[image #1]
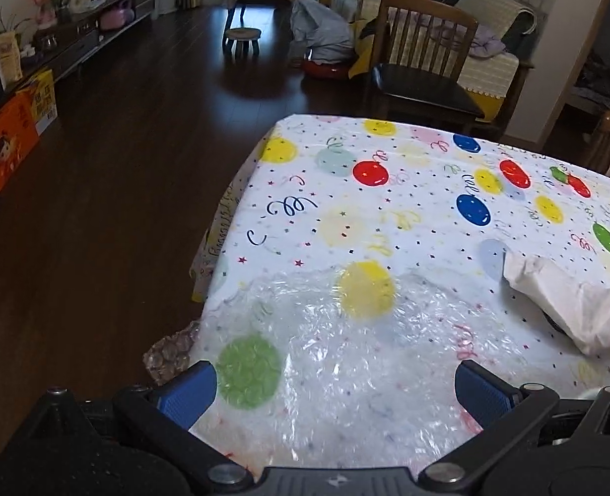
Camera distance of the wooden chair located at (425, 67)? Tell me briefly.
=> I'd estimate 1497 mm.
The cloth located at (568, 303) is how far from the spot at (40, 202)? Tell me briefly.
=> ~1717 mm
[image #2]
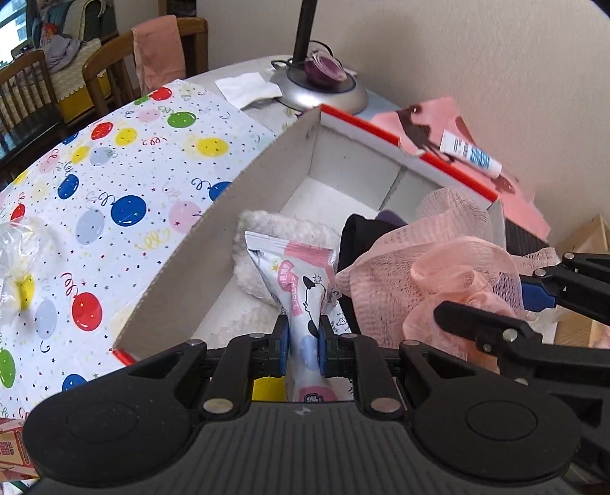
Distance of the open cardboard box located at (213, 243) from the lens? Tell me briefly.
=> Approximately 196 mm.
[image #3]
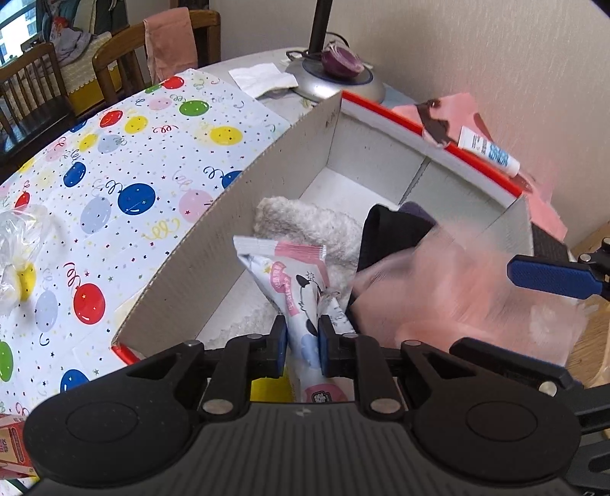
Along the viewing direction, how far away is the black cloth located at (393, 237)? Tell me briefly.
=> Approximately 191 mm.
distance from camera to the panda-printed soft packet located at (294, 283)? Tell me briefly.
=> I'd estimate 140 mm.
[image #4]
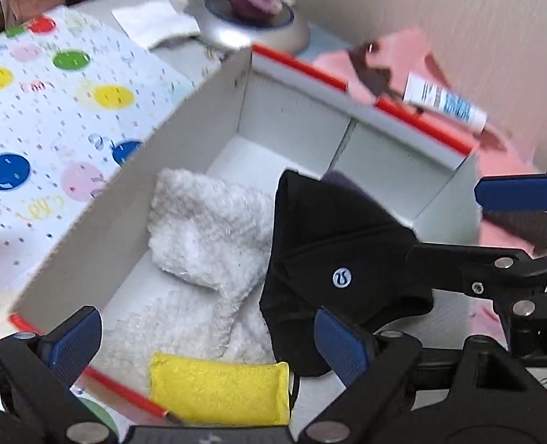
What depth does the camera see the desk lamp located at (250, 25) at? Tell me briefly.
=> Close to 468 mm.
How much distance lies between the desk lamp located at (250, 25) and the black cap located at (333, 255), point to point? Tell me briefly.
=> My estimate is 338 mm.
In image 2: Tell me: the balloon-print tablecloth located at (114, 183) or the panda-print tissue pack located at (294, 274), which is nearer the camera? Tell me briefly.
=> The panda-print tissue pack is closer to the camera.
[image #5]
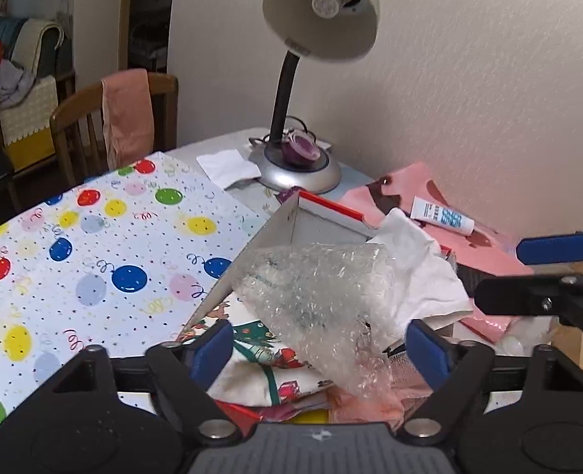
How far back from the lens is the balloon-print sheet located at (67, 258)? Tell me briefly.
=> About 415 mm from the camera.
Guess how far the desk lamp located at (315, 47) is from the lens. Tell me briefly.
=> It's roughly 394 mm from the lens.
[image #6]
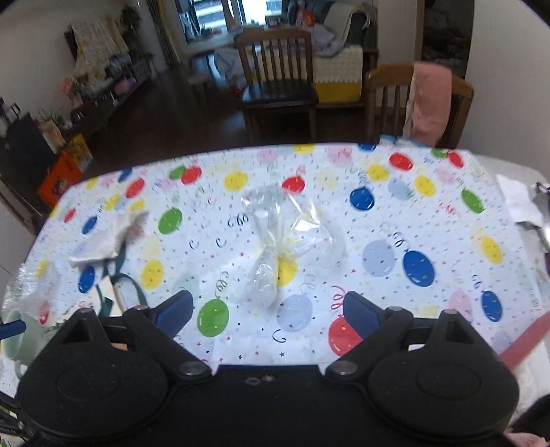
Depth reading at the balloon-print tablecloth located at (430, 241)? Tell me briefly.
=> Close to 294 mm.
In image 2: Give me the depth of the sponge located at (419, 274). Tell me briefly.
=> Roughly 140 mm from the viewpoint.
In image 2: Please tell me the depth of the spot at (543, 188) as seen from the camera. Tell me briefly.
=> The spot at (543, 188) sits about 394 mm away.
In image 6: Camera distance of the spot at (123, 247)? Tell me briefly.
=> It's 364 mm away.
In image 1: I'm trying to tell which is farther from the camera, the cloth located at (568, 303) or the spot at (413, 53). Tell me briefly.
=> I'd go with the spot at (413, 53).
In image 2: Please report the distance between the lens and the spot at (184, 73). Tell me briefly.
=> It's roughly 745 mm from the lens.
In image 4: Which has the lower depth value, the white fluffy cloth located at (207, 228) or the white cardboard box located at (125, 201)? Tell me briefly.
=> the white cardboard box
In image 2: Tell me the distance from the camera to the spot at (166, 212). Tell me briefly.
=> Looks like 290 mm.
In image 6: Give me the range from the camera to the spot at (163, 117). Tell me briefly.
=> The camera is 2237 mm from the spot at (163, 117).
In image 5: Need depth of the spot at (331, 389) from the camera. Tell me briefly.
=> 262 mm.
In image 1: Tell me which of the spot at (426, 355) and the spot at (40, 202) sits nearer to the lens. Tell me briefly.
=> It looks like the spot at (426, 355) is nearer.
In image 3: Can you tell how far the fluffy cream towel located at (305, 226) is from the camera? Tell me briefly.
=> 215 mm.
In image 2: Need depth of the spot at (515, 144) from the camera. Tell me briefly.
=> I'd say 393 mm.
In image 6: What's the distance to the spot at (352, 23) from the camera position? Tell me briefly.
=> That's 1182 mm.
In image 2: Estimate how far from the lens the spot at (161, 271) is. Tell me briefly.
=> The spot at (161, 271) sits about 149 mm away.
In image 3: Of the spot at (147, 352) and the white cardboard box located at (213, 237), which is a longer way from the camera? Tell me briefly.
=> The white cardboard box located at (213, 237), I'd say.
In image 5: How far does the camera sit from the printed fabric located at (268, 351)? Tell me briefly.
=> Around 222 mm.
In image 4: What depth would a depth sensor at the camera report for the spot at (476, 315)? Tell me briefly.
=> Roughly 326 mm from the viewpoint.
